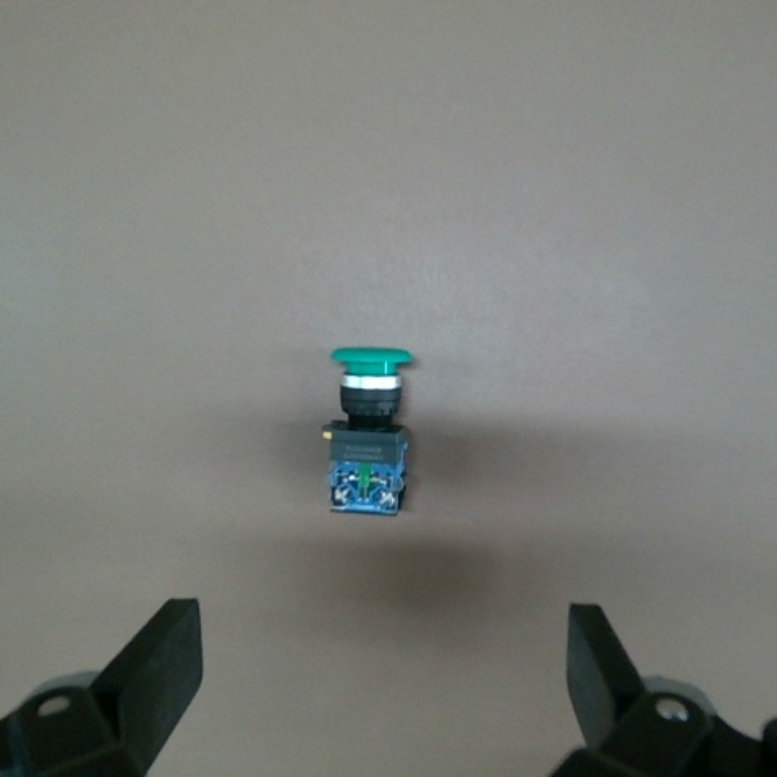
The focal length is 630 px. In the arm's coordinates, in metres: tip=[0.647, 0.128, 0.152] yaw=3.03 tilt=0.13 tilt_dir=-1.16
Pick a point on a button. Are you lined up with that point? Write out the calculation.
Button: pixel (366, 428)
Where the gripper would land: (427, 507)
Error right in the image ~ -0.026 m
Error up in the image ~ 0.042 m
Image right, in the arm's axes = (cos(yaw), sin(yaw)) = (cos(3.03), sin(3.03)) = (-0.994, 0.111)
Image up, in the arm's axes = (-sin(yaw), cos(yaw)) = (-0.111, -0.994)
Move = error right * image right + error up * image up = -0.026 * (-0.994, 0.111) + 0.042 * (-0.111, -0.994) = (0.021, -0.045) m
Goal = tip + move = (0.647, 0.128) + (0.021, -0.045) = (0.668, 0.083) m
Length of the move = sqrt(0.021**2 + (-0.045)**2) = 0.050 m
Lined up (within 0.02 m)? 0.050 >= 0.02, so no
